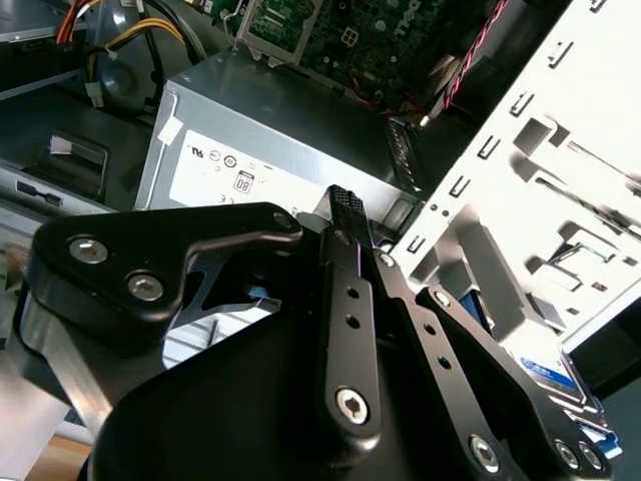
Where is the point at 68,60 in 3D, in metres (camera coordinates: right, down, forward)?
(-0.189, -0.134, 0.296)

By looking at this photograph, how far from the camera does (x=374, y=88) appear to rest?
1.028 ft

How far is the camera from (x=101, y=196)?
0.721ft

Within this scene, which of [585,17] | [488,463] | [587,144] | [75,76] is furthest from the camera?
[587,144]

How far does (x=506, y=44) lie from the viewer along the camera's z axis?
0.168 meters

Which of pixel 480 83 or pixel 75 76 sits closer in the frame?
pixel 480 83

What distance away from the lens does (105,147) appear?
21.0 cm

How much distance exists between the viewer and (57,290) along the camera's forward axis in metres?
0.067

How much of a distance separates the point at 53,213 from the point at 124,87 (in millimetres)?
162

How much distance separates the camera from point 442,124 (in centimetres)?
25.7

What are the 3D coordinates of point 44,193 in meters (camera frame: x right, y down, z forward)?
(-0.148, -0.024, 0.211)

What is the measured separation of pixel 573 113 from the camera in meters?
0.334

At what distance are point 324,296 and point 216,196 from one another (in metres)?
0.144

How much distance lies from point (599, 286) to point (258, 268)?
1.514 ft

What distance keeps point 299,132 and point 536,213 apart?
0.921 feet

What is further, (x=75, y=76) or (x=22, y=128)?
(x=75, y=76)

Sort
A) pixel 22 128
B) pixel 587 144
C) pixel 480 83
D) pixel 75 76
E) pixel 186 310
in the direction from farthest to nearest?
pixel 587 144 → pixel 75 76 → pixel 22 128 → pixel 480 83 → pixel 186 310

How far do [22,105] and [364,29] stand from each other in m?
0.265

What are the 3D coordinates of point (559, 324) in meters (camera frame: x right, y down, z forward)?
(0.248, 0.089, 0.406)

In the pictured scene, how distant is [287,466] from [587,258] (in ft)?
1.407

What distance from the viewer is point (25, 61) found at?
0.831 feet

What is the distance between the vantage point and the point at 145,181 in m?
0.214

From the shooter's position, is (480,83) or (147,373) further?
(480,83)
